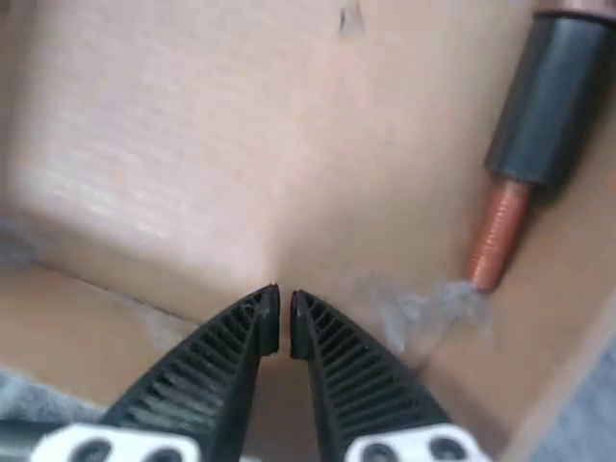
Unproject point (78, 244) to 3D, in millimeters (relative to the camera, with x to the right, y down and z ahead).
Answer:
(-83, 5, 152)

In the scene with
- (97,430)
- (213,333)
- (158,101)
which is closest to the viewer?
(97,430)

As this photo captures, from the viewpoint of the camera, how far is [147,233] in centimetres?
15.0

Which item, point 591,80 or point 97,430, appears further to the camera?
point 591,80

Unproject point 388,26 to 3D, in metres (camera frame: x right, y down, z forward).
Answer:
(0.021, -0.061, 0.130)

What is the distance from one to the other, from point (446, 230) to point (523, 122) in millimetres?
40

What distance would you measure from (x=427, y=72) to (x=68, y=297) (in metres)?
0.136

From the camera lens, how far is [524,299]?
120 millimetres

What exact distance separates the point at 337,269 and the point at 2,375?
0.372ft

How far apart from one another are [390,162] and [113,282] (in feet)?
0.344

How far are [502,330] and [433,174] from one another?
0.051m

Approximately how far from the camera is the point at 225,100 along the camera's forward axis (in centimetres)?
13.9

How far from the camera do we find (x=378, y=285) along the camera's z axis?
148mm

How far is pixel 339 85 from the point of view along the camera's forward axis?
0.135m

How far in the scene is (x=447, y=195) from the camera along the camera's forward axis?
5.50 inches

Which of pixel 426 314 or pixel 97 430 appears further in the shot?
pixel 426 314

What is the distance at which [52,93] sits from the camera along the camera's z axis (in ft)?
0.464

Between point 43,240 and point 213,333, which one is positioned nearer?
point 213,333

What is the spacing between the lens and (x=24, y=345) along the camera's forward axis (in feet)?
0.402

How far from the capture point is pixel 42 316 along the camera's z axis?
0.438 feet

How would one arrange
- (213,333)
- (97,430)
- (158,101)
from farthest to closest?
1. (158,101)
2. (213,333)
3. (97,430)

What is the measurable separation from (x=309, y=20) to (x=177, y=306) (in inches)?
4.10

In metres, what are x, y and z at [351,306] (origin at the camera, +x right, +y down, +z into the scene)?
(0.012, 0.026, 0.150)
